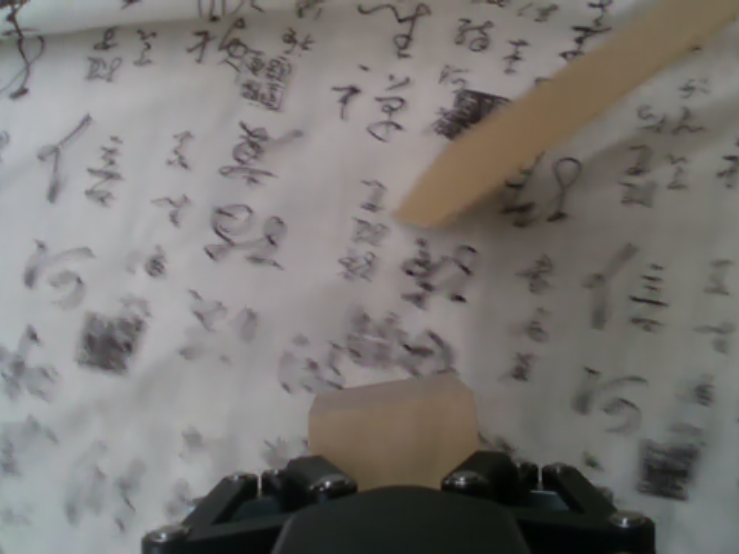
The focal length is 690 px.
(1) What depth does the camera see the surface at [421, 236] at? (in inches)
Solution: 15.0
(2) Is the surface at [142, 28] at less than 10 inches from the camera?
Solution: No.
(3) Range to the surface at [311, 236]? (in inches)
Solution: 15.1
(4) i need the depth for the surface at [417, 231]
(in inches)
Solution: 15.1
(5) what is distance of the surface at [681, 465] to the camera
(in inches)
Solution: 14.5
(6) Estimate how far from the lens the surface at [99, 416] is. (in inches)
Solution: 14.9
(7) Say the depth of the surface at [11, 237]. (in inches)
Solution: 15.3
